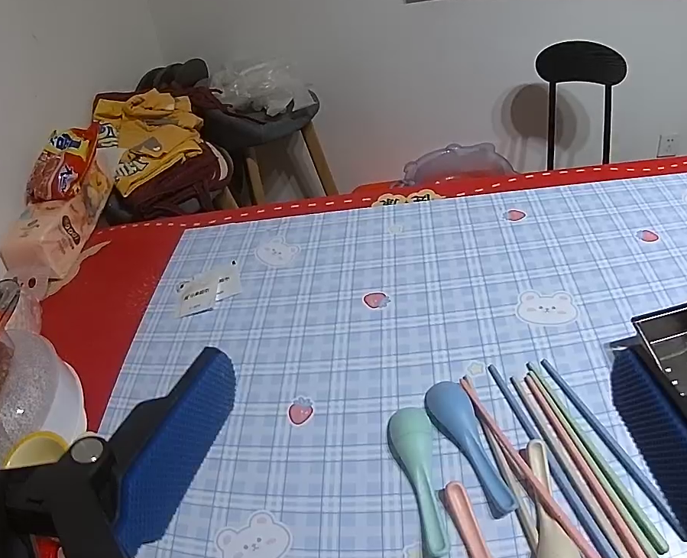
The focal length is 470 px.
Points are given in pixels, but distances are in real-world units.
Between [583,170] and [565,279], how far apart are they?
248 mm

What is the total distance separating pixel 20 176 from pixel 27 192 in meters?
0.03

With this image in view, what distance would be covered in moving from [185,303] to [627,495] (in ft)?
1.77

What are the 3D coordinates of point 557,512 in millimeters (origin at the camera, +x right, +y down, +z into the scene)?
(156, 189, 309)

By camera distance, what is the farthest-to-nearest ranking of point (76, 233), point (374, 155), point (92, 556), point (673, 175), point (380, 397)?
point (374, 155), point (76, 233), point (673, 175), point (380, 397), point (92, 556)

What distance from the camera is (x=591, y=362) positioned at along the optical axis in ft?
1.34

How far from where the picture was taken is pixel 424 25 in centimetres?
115.5

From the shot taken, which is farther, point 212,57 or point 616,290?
point 212,57

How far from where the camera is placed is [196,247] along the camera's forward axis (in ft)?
2.27

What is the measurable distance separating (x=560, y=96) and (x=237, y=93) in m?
0.94

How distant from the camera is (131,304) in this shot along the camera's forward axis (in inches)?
24.43

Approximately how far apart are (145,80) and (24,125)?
0.44 m

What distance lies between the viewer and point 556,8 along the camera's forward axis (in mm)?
1067

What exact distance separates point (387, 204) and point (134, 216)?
1.667ft

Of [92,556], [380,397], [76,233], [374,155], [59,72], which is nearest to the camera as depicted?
[92,556]

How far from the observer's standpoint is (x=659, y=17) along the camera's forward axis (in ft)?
3.34

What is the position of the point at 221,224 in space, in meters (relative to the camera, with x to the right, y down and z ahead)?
(-0.194, -0.081, 0.722)

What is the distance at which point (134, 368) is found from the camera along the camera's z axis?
0.53 metres

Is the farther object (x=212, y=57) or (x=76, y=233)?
(x=212, y=57)

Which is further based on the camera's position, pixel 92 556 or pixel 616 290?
pixel 616 290

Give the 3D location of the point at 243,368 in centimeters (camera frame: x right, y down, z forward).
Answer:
(-11.1, 9.9, 50.3)

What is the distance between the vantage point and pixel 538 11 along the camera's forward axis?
3.551 ft

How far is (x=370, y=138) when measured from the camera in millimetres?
1394
